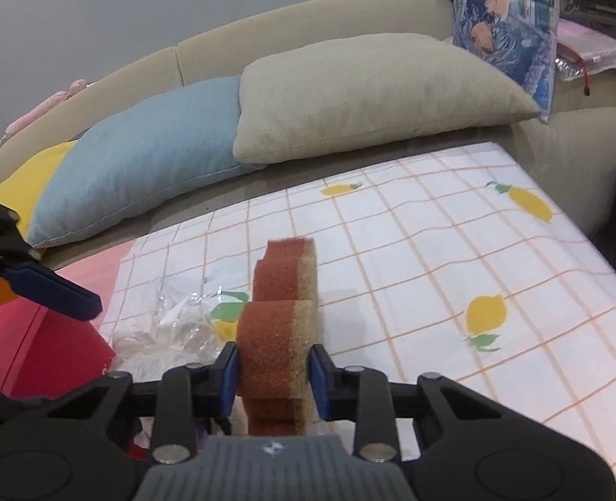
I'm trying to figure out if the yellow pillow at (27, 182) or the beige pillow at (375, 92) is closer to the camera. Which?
beige pillow
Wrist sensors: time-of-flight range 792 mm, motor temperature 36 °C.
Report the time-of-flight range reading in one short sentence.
The time-of-flight range reading is 792 mm.
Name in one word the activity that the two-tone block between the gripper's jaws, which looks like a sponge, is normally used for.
Cleaning
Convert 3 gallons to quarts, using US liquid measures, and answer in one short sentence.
3 US gallons is equal to 12 US quarts.
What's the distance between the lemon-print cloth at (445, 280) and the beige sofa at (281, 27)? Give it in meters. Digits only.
1.050
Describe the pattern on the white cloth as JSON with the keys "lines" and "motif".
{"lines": "grid", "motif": "yellow fruit with green leaves"}
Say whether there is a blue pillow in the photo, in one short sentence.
Yes, there is a blue pillow in the photo.
